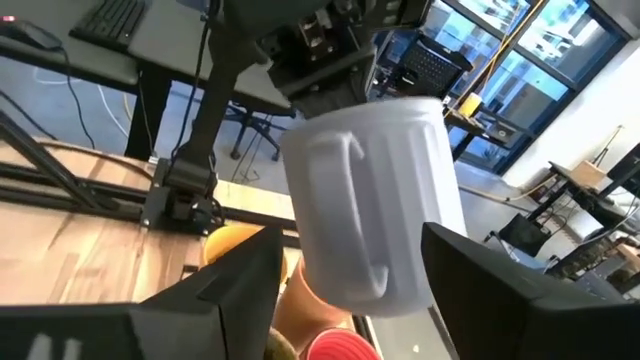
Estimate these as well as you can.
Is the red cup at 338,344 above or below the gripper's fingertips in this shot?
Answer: Below.
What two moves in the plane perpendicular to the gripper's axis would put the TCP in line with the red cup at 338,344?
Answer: 0.001 m right; 0.208 m down.
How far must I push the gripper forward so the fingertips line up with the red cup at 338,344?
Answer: 0.145 m.
